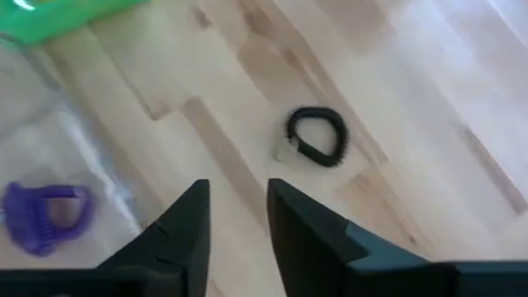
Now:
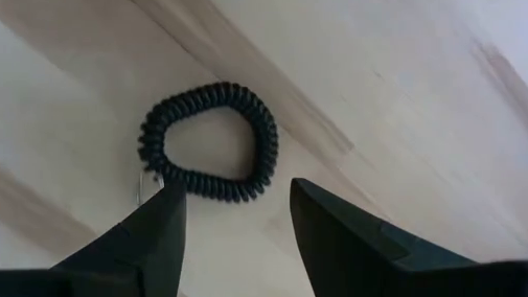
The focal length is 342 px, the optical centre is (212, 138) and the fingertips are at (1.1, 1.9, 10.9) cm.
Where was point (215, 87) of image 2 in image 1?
[321, 109]
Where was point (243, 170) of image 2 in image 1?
[331, 151]
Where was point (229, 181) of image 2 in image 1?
[324, 155]
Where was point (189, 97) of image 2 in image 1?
[311, 108]
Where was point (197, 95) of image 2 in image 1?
[315, 108]
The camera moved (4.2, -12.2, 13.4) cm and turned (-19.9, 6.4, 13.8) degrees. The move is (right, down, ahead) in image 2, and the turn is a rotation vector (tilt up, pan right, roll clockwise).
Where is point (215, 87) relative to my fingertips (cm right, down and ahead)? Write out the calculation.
Match in image 1: (321, 109)
Lens distortion: small
Without the rotation = (321, 109) rotated by (19.9, -6.4, -13.8) degrees = (264, -40)
Disparity in y = -40 − 87 = -127 px
Pixels from centre = -40 − 138 = -178 px
Depth = (focal length × move down − pixels from centre × move ahead) / disparity = (342 × (-12.2) − (-178) × 13.4) / (-127) = (-4172.4 − (-2385.2)) / (-127) = -1787.2 / (-127) = 14.1 cm
Right of the camera = (x − centre x) × depth / focal length = (215 − 212) × 14.1 / 342 = 0.1 cm
Down from the camera = (y − centre y) × depth / focal length = (87 − 138) × 14.1 / 342 = -2.1 cm
Offset = (right, down, depth) − fingertips = (0.1, -2.1, 14.1) − (1.1, 1.9, 10.9) = (-1.0, -4.0, 3.2) cm
Would the fingertips close on that exact spot? no
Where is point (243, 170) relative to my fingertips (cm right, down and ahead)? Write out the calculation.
Match in image 1: (331, 151)
Lens distortion: small
Without the rotation = (331, 151) rotated by (19.9, -6.4, -13.8) degrees = (281, 5)
Disparity in y = 5 − 170 = -165 px
Pixels from centre = 5 − 138 = -133 px
Depth = (focal length × move down − pixels from centre × move ahead) / disparity = (342 × (-12.2) − (-133) × 13.4) / (-165) = (-4172.4 − (-1782.2)) / (-165) = -2390.2 / (-165) = 14.5 cm
Right of the camera = (x − centre x) × depth / focal length = (243 − 212) × 14.5 / 342 = 1.3 cm
Down from the camera = (y − centre y) × depth / focal length = (170 − 138) × 14.5 / 342 = 1.4 cm
Offset = (right, down, depth) − fingertips = (1.3, 1.4, 14.5) − (1.1, 1.9, 10.9) = (0.2, -0.5, 3.6) cm
Would the fingertips close on that exact spot? no
